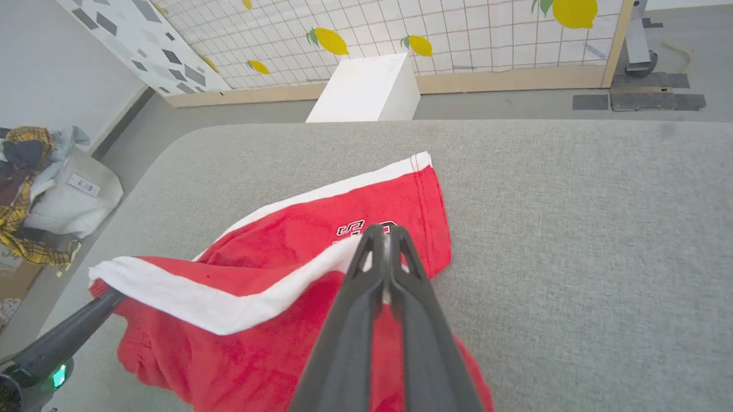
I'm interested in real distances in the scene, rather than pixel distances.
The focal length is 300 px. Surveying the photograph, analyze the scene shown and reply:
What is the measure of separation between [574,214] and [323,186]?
22.7 centimetres

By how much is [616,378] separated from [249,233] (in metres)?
0.297

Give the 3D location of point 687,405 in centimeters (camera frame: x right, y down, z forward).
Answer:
(16.8, 10.5, 14.1)

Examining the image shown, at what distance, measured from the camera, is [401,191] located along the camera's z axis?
0.911 feet

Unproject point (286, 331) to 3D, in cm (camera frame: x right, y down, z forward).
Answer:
(-5.6, 8.8, 21.2)

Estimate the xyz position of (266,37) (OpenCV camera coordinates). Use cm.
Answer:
(-30.5, -51.3, 91.1)

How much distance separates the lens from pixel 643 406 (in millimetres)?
148

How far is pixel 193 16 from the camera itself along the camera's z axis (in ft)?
3.041

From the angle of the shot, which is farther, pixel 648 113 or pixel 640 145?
pixel 648 113

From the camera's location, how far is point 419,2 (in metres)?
0.659

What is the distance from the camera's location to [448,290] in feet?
0.717

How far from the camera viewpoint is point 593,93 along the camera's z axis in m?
0.676

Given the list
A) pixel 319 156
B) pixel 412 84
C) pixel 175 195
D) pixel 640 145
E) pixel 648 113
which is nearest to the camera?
pixel 640 145

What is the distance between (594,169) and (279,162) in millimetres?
331

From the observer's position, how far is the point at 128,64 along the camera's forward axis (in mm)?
1298

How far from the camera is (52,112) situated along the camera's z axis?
1.422 meters

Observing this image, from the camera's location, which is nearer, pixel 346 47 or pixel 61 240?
pixel 346 47

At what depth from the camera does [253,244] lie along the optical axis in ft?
0.954

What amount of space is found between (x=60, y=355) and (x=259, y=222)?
0.562ft

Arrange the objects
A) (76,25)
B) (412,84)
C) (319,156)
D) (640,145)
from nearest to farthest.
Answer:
1. (640,145)
2. (319,156)
3. (412,84)
4. (76,25)

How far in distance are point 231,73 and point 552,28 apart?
40.94 inches

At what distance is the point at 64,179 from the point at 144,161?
31.3cm

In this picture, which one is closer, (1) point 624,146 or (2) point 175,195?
(1) point 624,146
